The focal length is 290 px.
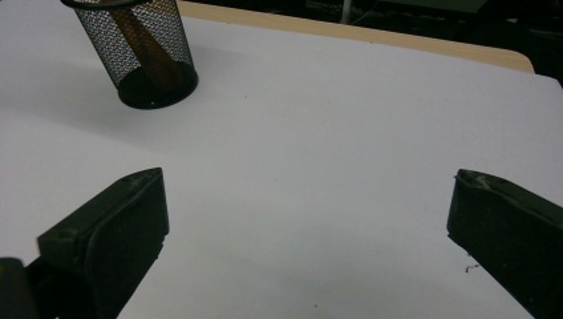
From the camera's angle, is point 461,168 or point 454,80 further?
point 454,80

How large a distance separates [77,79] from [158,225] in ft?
1.081

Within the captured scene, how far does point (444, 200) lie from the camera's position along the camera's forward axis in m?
0.206

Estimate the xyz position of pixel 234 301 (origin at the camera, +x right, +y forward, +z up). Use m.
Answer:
(-0.027, 0.164, -0.081)

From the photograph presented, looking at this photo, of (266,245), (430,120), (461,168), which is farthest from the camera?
(430,120)

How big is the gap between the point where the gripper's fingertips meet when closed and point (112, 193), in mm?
66

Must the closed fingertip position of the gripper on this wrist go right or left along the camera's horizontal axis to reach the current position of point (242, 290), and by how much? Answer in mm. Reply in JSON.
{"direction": "left", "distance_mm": 31}

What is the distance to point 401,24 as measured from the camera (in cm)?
175.3

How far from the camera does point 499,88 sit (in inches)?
11.45

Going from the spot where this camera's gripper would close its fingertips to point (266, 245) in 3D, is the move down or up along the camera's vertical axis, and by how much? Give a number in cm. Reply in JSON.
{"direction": "down", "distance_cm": 4.9}

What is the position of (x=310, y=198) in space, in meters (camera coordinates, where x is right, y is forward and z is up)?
(0.021, 0.209, -0.029)

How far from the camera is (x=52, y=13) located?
444 millimetres

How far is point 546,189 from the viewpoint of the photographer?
0.209m

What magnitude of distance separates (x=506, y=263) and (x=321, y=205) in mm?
138

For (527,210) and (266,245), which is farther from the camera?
(266,245)

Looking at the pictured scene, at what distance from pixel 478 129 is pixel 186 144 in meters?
0.256

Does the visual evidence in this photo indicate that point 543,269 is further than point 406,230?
No

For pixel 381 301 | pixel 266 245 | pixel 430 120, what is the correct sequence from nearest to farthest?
pixel 381 301
pixel 266 245
pixel 430 120

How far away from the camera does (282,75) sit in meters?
0.316

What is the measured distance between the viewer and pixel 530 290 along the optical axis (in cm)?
6.5

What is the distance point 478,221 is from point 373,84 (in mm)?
246

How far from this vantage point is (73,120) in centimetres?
27.4

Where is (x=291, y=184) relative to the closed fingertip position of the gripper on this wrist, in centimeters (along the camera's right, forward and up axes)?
(-0.1, 10.6, -1.2)

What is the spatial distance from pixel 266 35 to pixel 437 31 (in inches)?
67.22

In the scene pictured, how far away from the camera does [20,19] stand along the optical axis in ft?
1.412

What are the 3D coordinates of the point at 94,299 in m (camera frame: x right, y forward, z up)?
(-0.036, 0.055, -0.027)

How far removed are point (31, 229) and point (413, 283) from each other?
252 mm
